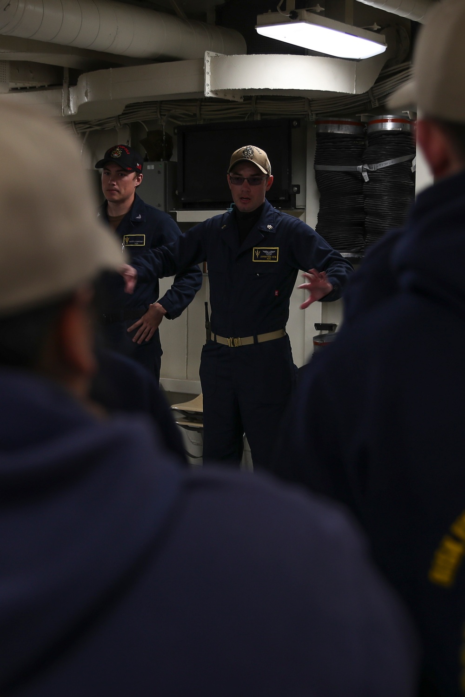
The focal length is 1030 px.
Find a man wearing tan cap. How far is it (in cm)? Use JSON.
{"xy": [249, 306], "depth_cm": 407.9}
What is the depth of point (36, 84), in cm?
551.5
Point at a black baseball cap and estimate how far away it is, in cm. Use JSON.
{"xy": [122, 158], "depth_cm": 438.1}
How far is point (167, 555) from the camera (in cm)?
198.7
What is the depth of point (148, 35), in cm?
480.8
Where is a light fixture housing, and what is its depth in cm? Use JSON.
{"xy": [321, 35], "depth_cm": 427.2}
